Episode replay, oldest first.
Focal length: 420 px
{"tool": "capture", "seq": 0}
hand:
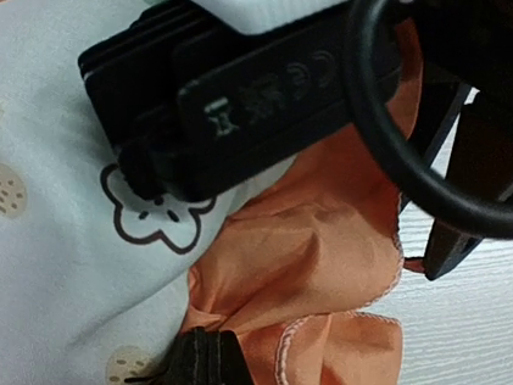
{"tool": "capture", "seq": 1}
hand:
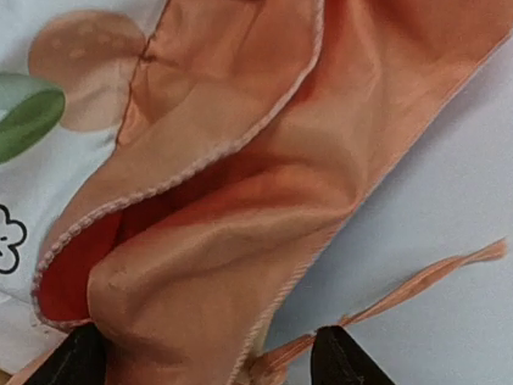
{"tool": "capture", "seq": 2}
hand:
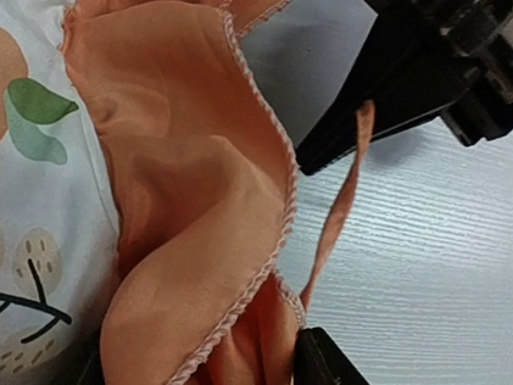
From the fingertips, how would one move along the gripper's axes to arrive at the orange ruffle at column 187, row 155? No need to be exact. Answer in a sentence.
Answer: The arm brings its fingertips to the orange ruffle at column 187, row 155 by translating the gripper 1 centimeter left, 4 centimeters up and 3 centimeters forward.
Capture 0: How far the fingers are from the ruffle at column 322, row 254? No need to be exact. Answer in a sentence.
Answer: The ruffle at column 322, row 254 sits 4 centimeters from the gripper's fingertips.
